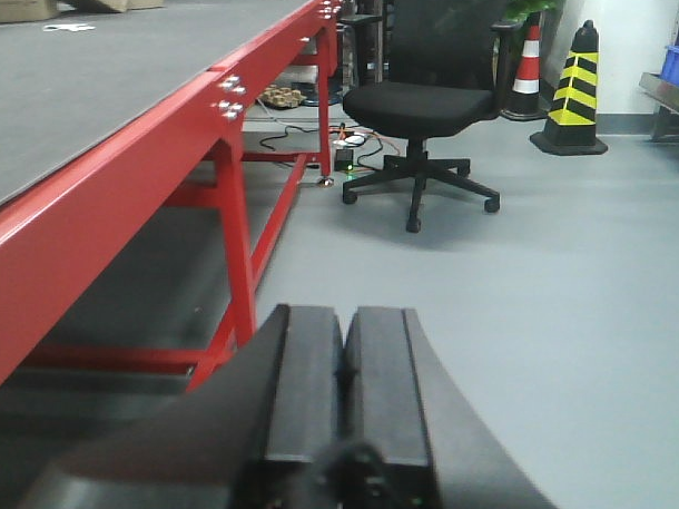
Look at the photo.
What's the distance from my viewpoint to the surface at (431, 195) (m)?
2.37 m.
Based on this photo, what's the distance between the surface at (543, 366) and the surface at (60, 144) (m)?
1.22 m.
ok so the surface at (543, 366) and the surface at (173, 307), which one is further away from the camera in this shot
The surface at (173, 307).
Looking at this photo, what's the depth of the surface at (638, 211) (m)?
2.19 m.
